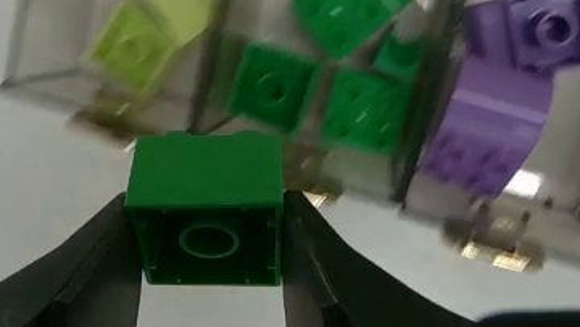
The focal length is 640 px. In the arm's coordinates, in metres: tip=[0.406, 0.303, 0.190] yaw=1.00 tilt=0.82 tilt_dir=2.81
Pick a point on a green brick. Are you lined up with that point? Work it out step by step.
Green brick: at (205, 211)
Spot straight below the gripper: (212, 204)
Gap right in the image ≈ 0.002 m
Gap up in the image ≈ 0.001 m
Image right, in the arm's axes = (cos(yaw), sin(yaw)) = (cos(1.00), sin(1.00)) = (0.540, 0.841)
Image up, in the arm's axes = (-sin(yaw), cos(yaw)) = (-0.841, 0.540)
Move = gap right · image right + gap up · image up = 0.002 · (0.540, 0.841) + 0.001 · (-0.841, 0.540) = (0.000, 0.002) m
Target = tip + move = (0.406, 0.303) + (0.000, 0.002) = (0.406, 0.305) m
Distance to move = √(0.000² + 0.002²) = 0.002 m
Lined up (within 0.02 m)? 0.002 < 0.02, so yes
